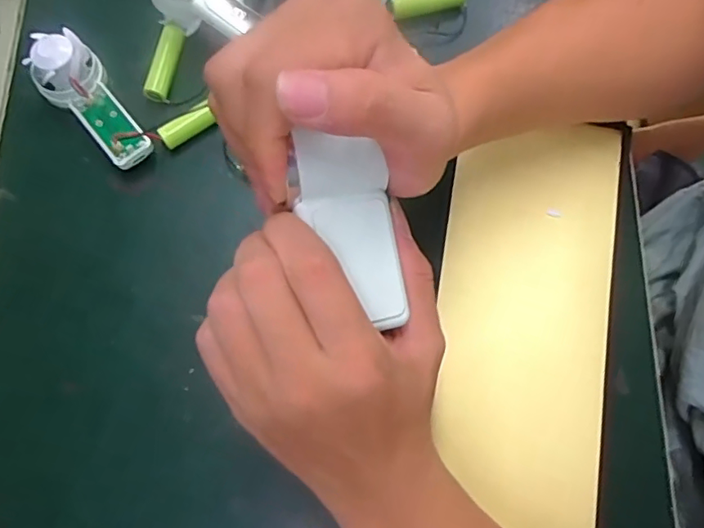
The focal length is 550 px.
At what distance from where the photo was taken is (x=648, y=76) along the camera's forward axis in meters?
0.303

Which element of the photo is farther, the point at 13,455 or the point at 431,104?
the point at 13,455

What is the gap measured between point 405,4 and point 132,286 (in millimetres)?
250

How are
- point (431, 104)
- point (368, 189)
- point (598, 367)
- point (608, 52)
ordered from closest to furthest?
point (431, 104), point (368, 189), point (608, 52), point (598, 367)

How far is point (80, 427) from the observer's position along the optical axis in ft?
0.995

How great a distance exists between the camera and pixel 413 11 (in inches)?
14.41

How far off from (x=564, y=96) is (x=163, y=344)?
258mm

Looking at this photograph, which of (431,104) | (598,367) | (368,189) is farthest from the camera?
(598,367)

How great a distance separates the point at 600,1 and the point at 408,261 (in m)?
0.182

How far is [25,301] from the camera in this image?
315mm

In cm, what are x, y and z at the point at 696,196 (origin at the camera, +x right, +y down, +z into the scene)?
(26.9, -5.3, 43.1)

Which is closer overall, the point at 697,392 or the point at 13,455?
the point at 13,455

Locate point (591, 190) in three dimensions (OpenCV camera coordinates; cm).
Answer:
(15.0, -4.6, 34.4)

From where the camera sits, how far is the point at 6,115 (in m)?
0.354

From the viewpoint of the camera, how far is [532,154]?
0.344 metres

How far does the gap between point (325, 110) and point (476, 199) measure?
0.185 m

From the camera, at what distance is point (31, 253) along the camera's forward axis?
0.323 metres

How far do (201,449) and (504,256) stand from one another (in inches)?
8.31

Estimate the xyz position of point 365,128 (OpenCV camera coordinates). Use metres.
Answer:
(0.004, -0.046, 0.186)

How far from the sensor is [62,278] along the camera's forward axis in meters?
0.321

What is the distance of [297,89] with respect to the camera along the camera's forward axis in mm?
179

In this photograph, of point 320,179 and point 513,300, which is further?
point 513,300

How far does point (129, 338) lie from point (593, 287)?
0.278m
